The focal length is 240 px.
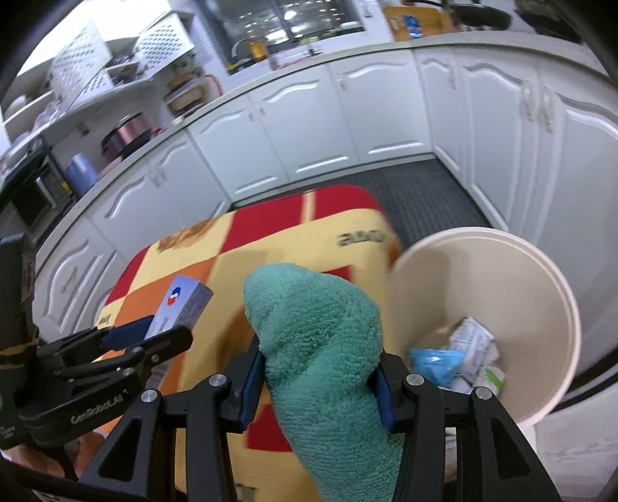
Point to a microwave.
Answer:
(34,189)

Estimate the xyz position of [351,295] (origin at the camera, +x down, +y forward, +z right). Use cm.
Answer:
(0.8, 9.6, 1.7)

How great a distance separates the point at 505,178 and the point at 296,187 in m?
1.209

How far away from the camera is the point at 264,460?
13.0 centimetres

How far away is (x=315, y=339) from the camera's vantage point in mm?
88

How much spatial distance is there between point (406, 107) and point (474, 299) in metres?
1.174

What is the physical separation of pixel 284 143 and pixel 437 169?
89.6 centimetres

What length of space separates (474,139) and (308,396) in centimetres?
98.3

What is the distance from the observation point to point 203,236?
0.370 m

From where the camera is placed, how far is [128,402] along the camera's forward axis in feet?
0.248

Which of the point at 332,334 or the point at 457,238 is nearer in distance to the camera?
the point at 332,334

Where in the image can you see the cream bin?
[541, 278]

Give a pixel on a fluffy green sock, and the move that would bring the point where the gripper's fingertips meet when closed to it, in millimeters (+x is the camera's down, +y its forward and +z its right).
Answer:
[324, 363], offset (-3, -44, 4)

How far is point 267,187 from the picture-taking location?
4.831 feet

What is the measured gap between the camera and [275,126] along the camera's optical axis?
3.763 ft

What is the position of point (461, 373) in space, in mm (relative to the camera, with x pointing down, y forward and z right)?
(167, 319, 255)

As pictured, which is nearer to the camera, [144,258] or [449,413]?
[449,413]

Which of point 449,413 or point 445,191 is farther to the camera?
point 445,191

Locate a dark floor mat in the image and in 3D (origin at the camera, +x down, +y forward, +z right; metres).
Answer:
[420,201], at (-0.346, 1.005, 0.519)

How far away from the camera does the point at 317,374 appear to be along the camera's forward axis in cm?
8.4

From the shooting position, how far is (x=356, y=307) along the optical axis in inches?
3.66
